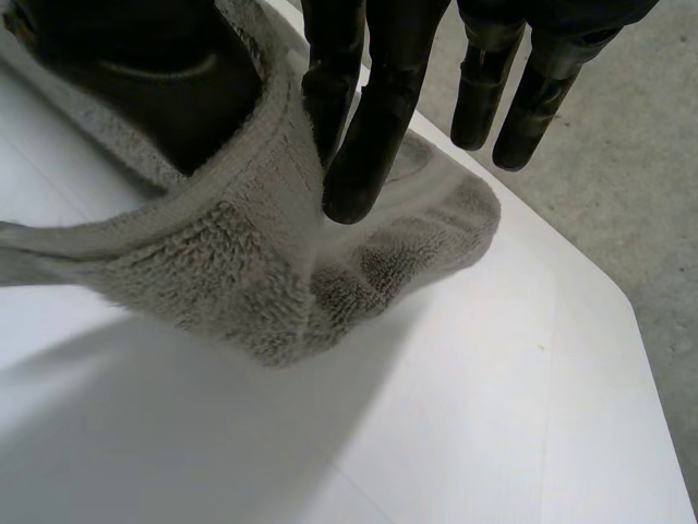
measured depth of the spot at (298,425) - 6 inches.
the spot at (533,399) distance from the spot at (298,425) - 7 inches.
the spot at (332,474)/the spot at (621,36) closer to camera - The spot at (332,474).
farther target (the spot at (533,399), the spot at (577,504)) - The spot at (533,399).
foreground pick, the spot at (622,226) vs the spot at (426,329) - The spot at (426,329).
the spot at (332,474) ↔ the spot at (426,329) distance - 4 inches.
